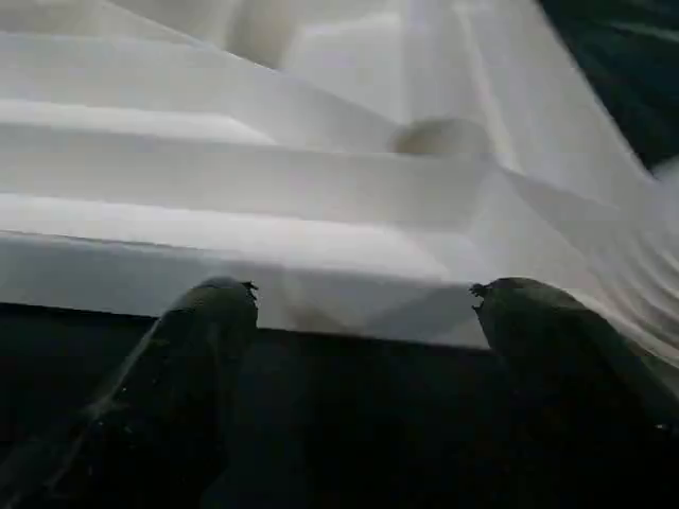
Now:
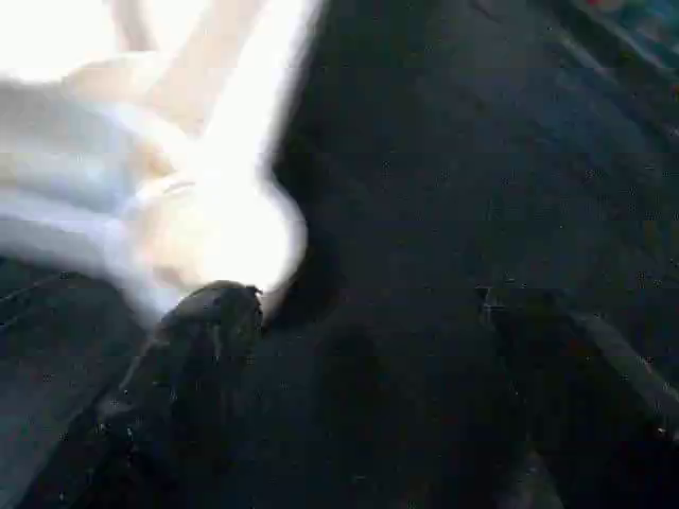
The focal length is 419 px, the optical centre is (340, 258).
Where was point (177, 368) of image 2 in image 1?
on the gripper
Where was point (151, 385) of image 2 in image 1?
on the gripper
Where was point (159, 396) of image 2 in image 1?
on the gripper
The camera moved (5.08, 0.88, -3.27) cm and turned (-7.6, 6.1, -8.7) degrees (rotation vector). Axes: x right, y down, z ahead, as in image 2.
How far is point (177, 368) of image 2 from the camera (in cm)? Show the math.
Match in image 1: it moves with the camera, so can't triangulate
Depth by eye ≈ 6.7 cm
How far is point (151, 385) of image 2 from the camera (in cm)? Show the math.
Match in image 1: it moves with the camera, so can't triangulate
Depth by eye ≈ 6.4 cm
